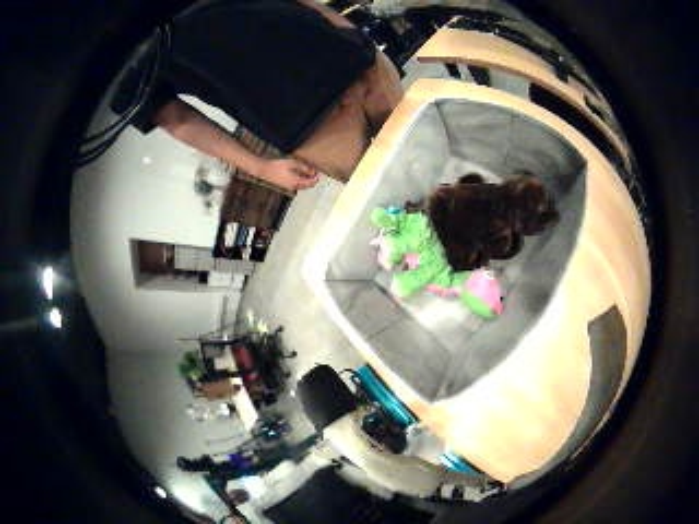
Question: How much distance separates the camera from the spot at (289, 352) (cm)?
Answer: 189.4 cm

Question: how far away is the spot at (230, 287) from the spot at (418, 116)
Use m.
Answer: 3.638 m

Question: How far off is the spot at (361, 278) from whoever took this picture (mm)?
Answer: 328 mm

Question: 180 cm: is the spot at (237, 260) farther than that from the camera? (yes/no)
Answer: yes

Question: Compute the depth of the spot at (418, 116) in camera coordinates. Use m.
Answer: 0.171 m

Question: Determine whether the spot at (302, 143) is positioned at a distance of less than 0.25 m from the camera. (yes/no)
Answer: no

